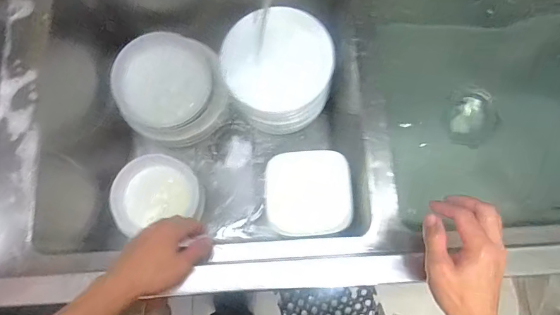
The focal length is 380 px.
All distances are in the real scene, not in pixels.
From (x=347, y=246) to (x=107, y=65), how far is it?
63.7cm

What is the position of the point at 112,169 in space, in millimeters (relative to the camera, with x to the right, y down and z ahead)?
(-377, 26, 861)

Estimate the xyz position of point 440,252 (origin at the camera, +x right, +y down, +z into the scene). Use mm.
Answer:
(173, 102, 411)

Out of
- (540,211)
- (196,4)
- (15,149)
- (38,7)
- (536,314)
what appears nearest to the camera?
(15,149)

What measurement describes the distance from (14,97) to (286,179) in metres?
0.462

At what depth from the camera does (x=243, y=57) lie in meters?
0.771

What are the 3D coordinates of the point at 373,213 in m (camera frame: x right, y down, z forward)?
(0.137, 0.082, 0.561)

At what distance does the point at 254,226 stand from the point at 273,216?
0.224 m

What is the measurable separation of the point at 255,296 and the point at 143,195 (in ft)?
2.030

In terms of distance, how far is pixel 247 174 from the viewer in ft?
3.025

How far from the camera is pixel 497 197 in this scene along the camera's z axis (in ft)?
2.893

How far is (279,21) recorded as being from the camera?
0.749 m

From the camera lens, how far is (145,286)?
439 millimetres

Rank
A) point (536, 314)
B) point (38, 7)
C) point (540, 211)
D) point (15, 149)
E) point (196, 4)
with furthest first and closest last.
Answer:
point (536, 314)
point (196, 4)
point (540, 211)
point (38, 7)
point (15, 149)

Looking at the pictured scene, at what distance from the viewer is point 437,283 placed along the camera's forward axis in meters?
0.407

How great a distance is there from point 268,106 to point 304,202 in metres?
0.206

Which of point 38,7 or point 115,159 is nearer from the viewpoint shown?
point 38,7

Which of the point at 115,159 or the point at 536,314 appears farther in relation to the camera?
the point at 536,314

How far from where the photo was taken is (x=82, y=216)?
2.388 feet

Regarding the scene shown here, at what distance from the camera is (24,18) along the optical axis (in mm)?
644

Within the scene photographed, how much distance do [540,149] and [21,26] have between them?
3.371 feet

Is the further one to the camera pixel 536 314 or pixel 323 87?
pixel 536 314

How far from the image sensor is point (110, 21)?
0.797 m
